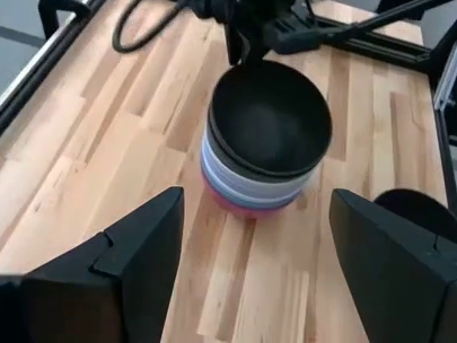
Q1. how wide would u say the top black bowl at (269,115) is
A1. 5 in

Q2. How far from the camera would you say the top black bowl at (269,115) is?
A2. 17 in

